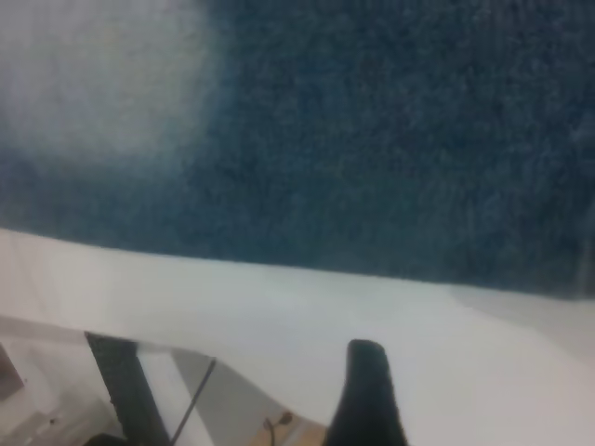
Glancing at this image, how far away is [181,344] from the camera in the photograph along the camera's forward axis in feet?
0.79

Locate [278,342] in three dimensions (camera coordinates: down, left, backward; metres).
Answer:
(0.041, 0.005, -0.204)

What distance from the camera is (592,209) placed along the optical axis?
0.12 m

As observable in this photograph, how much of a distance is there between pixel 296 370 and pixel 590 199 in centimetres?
12.1

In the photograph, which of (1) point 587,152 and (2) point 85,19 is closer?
(1) point 587,152

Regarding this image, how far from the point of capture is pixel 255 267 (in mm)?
191

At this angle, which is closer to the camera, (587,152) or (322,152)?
(587,152)

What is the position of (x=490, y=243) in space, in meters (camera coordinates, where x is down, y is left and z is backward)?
(0.004, -0.047, -0.136)

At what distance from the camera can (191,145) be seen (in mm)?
180

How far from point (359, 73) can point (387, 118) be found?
0.01m

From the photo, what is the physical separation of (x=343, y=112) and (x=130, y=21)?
0.07 m

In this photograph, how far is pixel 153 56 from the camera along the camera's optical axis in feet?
0.56

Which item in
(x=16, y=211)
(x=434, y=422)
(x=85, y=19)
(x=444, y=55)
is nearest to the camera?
(x=434, y=422)

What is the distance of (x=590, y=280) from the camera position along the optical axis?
0.13 meters

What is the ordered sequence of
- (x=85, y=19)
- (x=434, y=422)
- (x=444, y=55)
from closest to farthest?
(x=434, y=422) → (x=444, y=55) → (x=85, y=19)

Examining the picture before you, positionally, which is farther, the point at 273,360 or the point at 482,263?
the point at 273,360

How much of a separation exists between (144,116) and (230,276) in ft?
0.20

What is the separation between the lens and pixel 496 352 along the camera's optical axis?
0.502ft

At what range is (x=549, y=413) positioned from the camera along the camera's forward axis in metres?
0.15

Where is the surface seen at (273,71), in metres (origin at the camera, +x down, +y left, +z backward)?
(-0.042, 0.005, -0.150)

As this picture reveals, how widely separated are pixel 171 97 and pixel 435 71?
85 mm

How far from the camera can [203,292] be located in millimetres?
214

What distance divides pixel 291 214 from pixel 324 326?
4.2 cm
